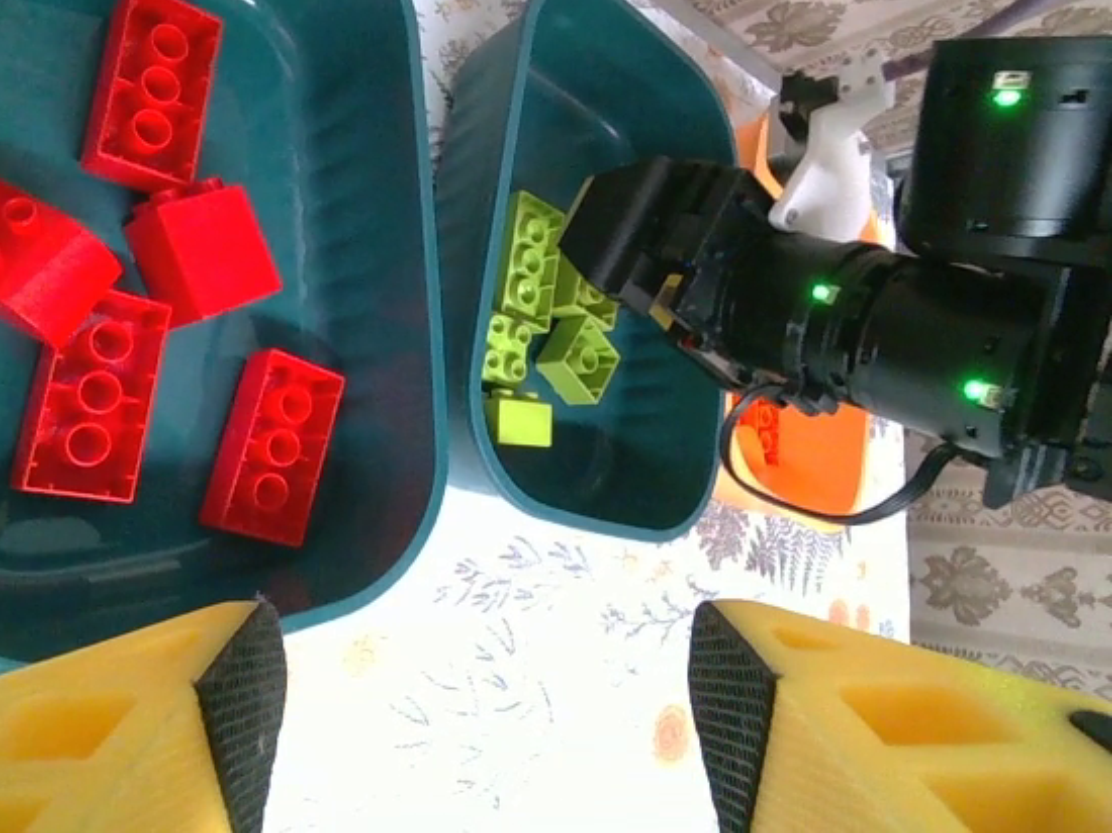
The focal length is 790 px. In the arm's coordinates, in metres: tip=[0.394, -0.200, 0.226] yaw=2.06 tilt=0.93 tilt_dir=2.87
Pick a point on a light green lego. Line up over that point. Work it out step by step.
Light green lego: at (579, 358)
Spot straight below the gripper: (40, 548)
Offset right in the picture ≈ 0.225 m
Offset up in the picture ≈ 0.077 m
Picture right, in the arm's axes = (cos(yaw), sin(yaw)) = (cos(2.06), sin(2.06)) = (-0.470, 0.883)
Picture up, in the arm's axes = (-sin(yaw), cos(yaw)) = (-0.883, -0.470)
Move = offset right × picture right + offset up × picture up = 0.225 × (-0.470, 0.883) + 0.077 × (-0.883, -0.470) = (-0.174, 0.162) m
Goal = tip + move = (0.394, -0.200) + (-0.174, 0.162) = (0.220, -0.038) m
Length of the move = √((-0.174)² + 0.162²) = 0.238 m
Lined up before moving (within 0.02 m)? 0.238 ≥ 0.02, so no
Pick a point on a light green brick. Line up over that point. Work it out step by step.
Light green brick: at (508, 336)
Spot straight below the gripper: (40, 548)
Offset right in the picture ≈ 0.183 m
Offset up in the picture ≈ 0.084 m
Picture right, in the arm's axes = (cos(yaw), sin(yaw)) = (cos(2.06), sin(2.06)) = (-0.470, 0.883)
Picture up, in the arm's axes = (-sin(yaw), cos(yaw)) = (-0.883, -0.470)
Move = offset right × picture right + offset up × picture up = 0.183 × (-0.470, 0.883) + 0.084 × (-0.883, -0.470) = (-0.160, 0.122) m
Goal = tip + move = (0.394, -0.200) + (-0.160, 0.122) = (0.234, -0.078) m
Length of the move = √((-0.160)² + 0.122²) = 0.201 m
Lined up before moving (within 0.02 m)? 0.201 ≥ 0.02, so no
